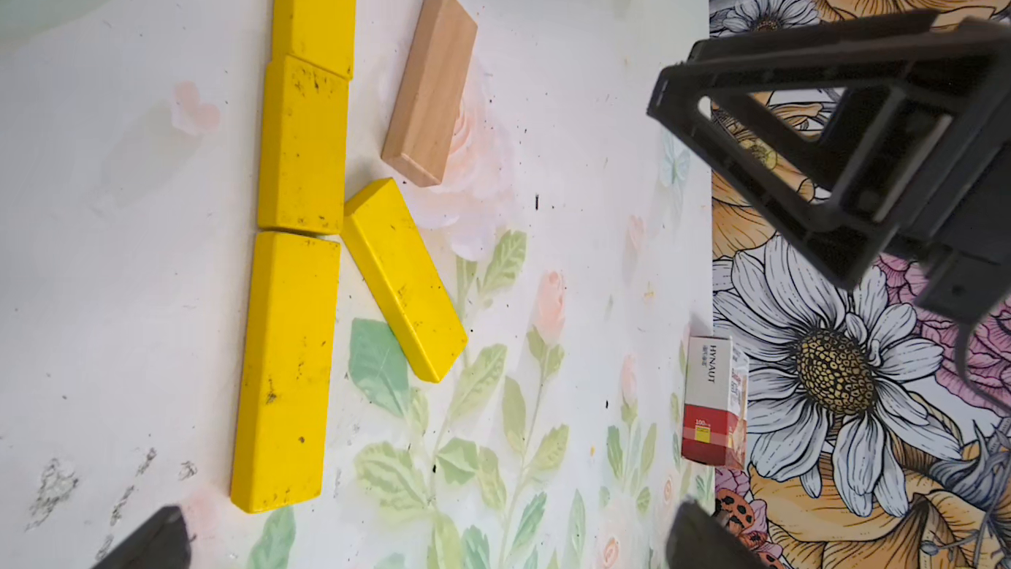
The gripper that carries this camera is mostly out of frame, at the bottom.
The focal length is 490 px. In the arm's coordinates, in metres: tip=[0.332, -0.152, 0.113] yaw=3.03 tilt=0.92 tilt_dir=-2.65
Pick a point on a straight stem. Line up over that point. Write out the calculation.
Straight stem: pixel (299, 151)
Going straight down, the gripper lands at: (213, 420)
Offset right in the picture ~ 0.027 m
Offset up in the picture ~ 0.086 m
Picture right, in the arm's axes = (cos(yaw), sin(yaw)) = (cos(3.03), sin(3.03)) = (-0.994, 0.111)
Picture up, in the arm's axes = (-sin(yaw), cos(yaw)) = (-0.111, -0.994)
Move = offset right * picture right + offset up * picture up = 0.027 * (-0.994, 0.111) + 0.086 * (-0.111, -0.994) = (-0.036, -0.082) m
Goal = tip + move = (0.332, -0.152) + (-0.036, -0.082) = (0.296, -0.234) m
Distance to move = sqrt((-0.036)**2 + (-0.082)**2) = 0.090 m
Lined up before moving (within 0.02 m)? 0.090 >= 0.02, so no
